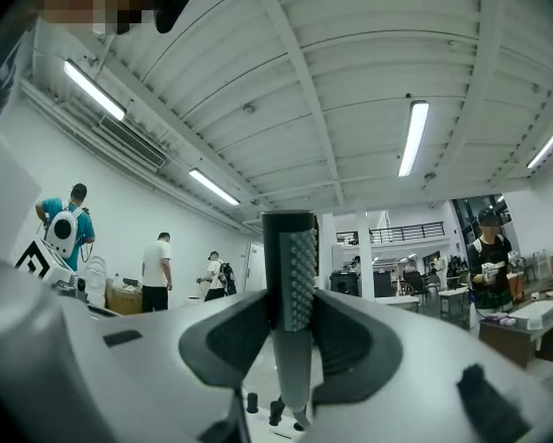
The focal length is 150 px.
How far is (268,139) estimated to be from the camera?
2021 millimetres

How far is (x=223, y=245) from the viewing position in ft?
14.98

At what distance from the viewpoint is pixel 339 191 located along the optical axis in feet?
8.95

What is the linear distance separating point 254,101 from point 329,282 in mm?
3790

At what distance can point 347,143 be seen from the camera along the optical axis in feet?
6.18

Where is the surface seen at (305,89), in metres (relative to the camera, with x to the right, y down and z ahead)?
(0.260, -1.289, 1.182)

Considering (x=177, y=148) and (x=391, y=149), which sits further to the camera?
(x=177, y=148)

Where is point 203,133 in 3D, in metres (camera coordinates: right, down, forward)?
(-1.090, -1.281, 1.957)

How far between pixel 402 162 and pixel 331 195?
1764 millimetres

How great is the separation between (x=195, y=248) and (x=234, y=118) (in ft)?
10.51

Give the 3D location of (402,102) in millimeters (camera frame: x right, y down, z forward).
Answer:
(1416, -1367, 1117)

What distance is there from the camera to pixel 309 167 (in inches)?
98.24

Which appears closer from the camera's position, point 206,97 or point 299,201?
point 206,97

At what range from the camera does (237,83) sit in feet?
4.21

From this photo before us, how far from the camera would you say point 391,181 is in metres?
2.45

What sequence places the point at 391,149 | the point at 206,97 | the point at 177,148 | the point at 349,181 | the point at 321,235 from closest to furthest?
the point at 206,97 → the point at 391,149 → the point at 177,148 → the point at 349,181 → the point at 321,235

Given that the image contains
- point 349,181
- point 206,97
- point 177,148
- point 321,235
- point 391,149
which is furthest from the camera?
point 321,235

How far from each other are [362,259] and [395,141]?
2.13 m

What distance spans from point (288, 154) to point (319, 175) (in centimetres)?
76.2

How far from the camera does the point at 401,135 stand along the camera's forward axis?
1.51 meters

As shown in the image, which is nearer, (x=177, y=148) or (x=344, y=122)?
(x=344, y=122)

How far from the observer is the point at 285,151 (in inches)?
87.25

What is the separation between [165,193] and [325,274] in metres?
3.98
